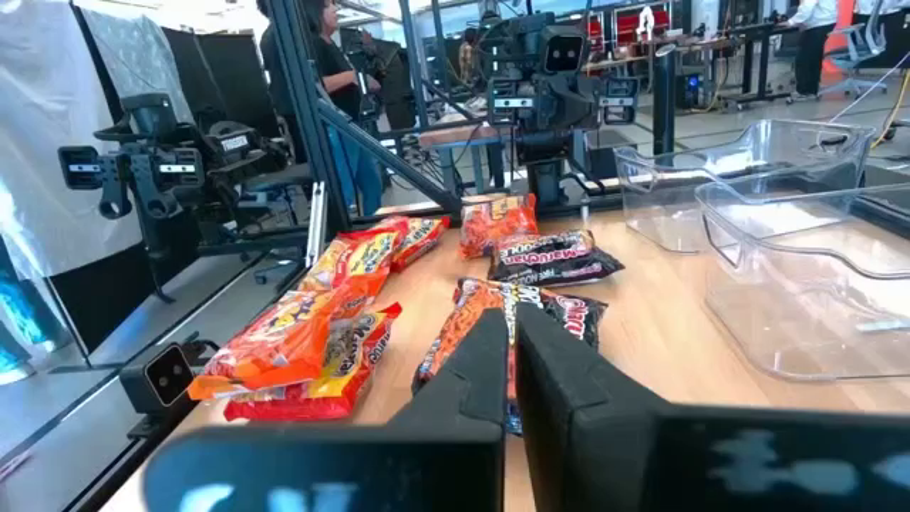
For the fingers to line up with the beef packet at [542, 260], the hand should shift 87 millimetres right.
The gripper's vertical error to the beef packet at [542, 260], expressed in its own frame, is 128 millimetres down.
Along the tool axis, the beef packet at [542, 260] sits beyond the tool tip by 380 millimetres.
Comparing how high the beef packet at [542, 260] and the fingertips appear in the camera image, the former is higher.
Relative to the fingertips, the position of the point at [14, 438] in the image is lower.
